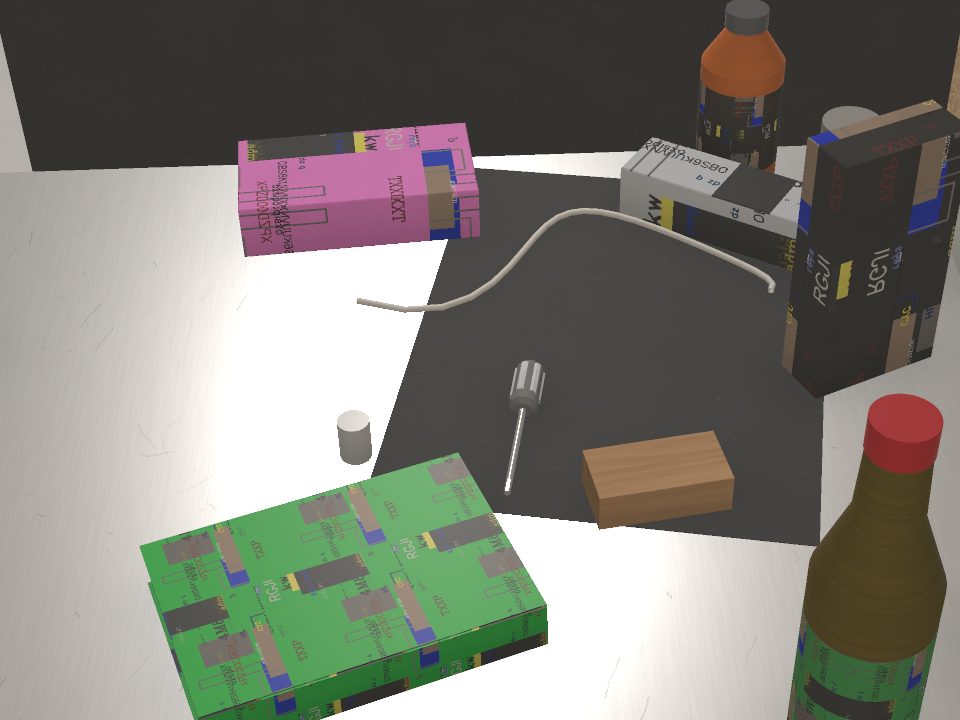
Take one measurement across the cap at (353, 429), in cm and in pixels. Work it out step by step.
Real size ≈ 3.3 cm
Edge pixels: (351, 410), (357, 464)
Size in pixels = √((357 − 351)² + (464 − 410)²) = 54 px
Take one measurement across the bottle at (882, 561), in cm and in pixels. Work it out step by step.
Real size ≈ 5.6 cm
Edge pixels: (813, 551), (944, 571)
Size in pixels = √((944 − 813)² + (571 − 551)²) = 133 px
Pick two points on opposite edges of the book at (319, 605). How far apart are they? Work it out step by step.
Real size ≈ 18.9 cm
Edge pixels: (170, 650), (514, 549)
Size in pixels = √((514 − 170)² + (650 − 549)²) = 359 px
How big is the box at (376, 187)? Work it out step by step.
Real size ≈ 16.5 cm
Edge pixels: (238, 199), (475, 179)
Size in pixels = √((475 − 238)² + (199 − 179)²) = 238 px
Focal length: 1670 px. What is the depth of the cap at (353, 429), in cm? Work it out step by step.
Distance = focal length × real size / size in pixels = 1670 × 3.3 / 54 = 102.1 cm
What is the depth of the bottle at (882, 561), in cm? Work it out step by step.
Distance = focal length × real size / size in pixels = 1670 × 5.6 / 133 = 70.3 cm
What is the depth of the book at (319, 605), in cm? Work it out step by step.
Distance = focal length × real size / size in pixels = 1670 × 18.9 / 359 = 87.9 cm
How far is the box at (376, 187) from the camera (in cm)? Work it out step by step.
Distance = focal length × real size / size in pixels = 1670 × 16.5 / 238 = 115.8 cm
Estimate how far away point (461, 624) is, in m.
0.86
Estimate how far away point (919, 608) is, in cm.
71.5
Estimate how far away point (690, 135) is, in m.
1.64
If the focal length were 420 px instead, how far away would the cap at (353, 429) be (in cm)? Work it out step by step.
Distance = focal length × real size / size in pixels = 420 × 3.3 / 54 = 25.7 cm
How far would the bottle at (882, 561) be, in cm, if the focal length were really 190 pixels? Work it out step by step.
Distance = focal length × real size / size in pixels = 190 × 5.6 / 133 = 8.0 cm
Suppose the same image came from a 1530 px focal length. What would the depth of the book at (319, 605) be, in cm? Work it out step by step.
Distance = focal length × real size / size in pixels = 1530 × 18.9 / 359 = 80.5 cm
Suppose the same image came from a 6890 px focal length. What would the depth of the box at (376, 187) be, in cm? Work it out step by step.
Distance = focal length × real size / size in pixels = 6890 × 16.5 / 238 = 477.7 cm
